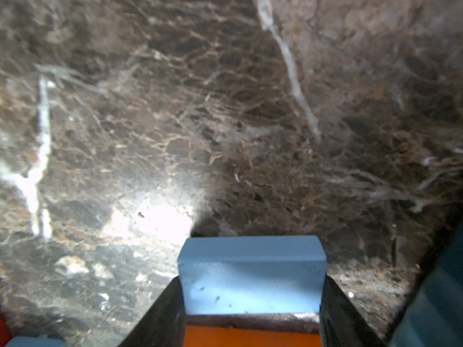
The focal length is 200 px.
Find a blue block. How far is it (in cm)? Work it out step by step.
Pixel: (240, 275)
Endpoints: (179, 276), (325, 273)
Apparent size = sqrt((325 - 179)^2 + (276 - 273)^2) = 146 px
Physical size: about 6.0 cm
Distance = focal length * physical size / apparent size = 200 * 6.0 / 146 = 8.2 cm
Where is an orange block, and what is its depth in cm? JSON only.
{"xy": [200, 336], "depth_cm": 10.9}
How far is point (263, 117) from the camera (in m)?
0.08
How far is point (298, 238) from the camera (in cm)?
9.1
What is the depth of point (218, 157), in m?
0.09
